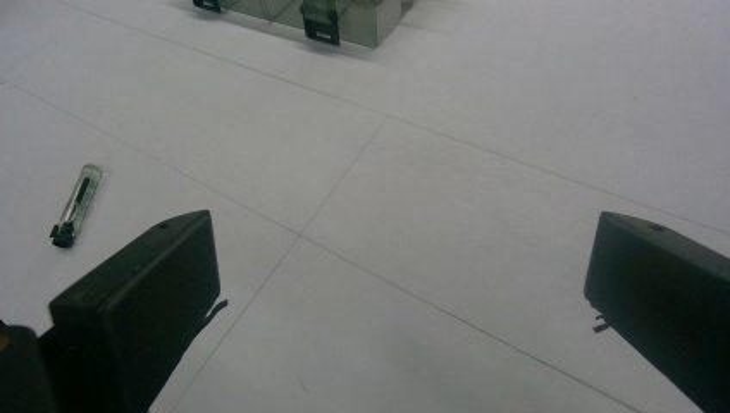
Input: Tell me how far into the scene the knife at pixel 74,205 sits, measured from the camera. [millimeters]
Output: approximately 208 mm
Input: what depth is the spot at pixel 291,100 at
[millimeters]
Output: approximately 247 mm
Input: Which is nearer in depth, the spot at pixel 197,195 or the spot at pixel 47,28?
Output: the spot at pixel 197,195
